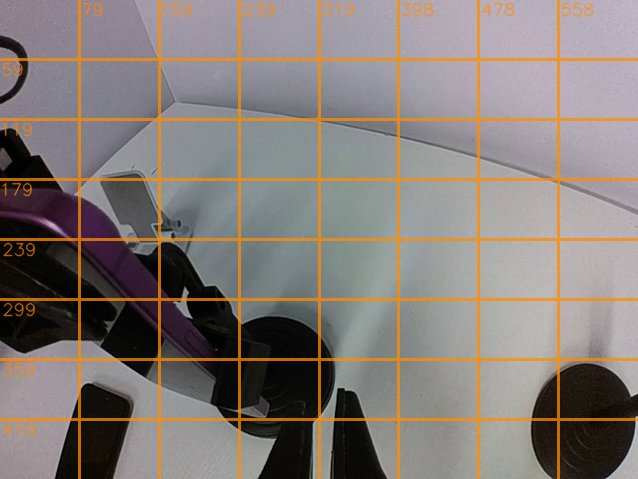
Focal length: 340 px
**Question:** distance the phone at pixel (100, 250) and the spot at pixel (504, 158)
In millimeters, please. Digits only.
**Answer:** 509

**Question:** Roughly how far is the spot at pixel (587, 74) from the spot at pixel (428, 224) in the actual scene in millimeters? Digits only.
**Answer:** 277

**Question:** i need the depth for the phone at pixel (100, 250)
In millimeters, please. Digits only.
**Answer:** 54

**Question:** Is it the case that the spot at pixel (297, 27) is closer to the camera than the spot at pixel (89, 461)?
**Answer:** No.

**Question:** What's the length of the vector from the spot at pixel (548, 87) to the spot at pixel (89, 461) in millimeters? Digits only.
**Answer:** 658

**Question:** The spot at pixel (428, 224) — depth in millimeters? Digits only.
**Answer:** 369

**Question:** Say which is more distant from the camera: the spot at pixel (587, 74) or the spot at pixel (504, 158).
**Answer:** spot at pixel (504, 158)

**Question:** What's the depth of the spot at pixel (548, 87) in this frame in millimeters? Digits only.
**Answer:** 321

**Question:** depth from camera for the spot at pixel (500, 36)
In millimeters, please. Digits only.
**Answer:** 310

